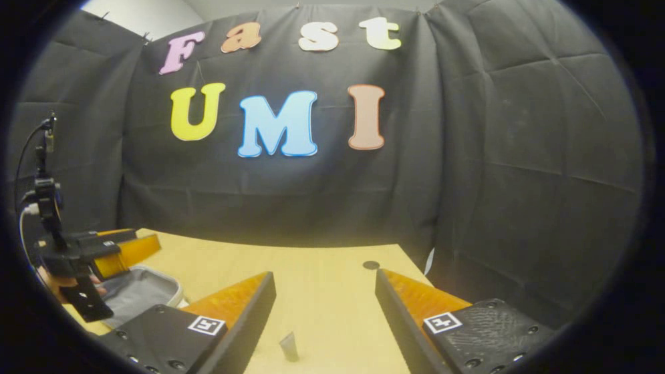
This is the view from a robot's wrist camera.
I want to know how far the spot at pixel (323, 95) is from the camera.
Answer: The spot at pixel (323, 95) sits about 0.790m away.
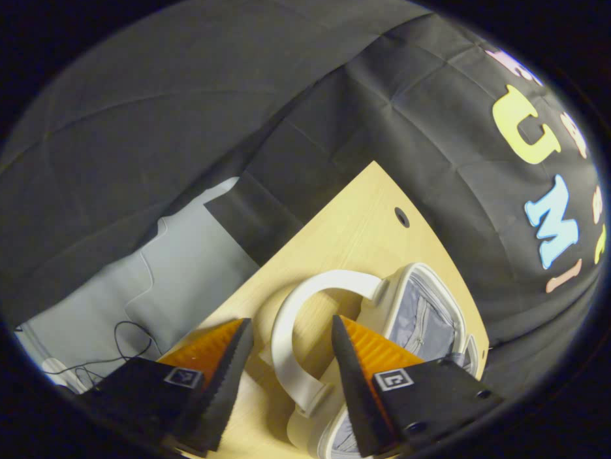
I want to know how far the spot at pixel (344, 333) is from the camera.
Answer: The spot at pixel (344, 333) sits about 0.111m away.
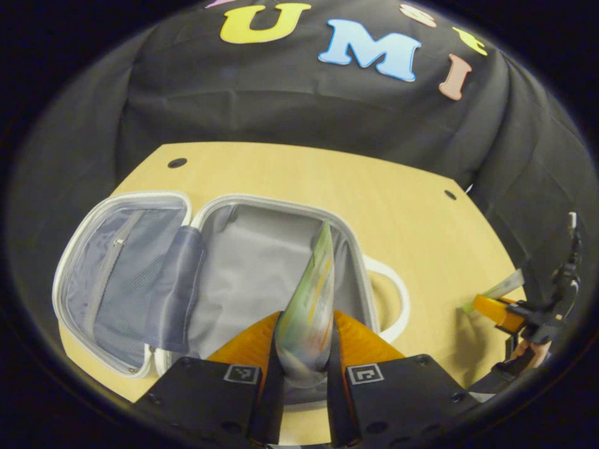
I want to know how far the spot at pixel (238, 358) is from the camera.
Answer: The spot at pixel (238, 358) sits about 0.070m away.
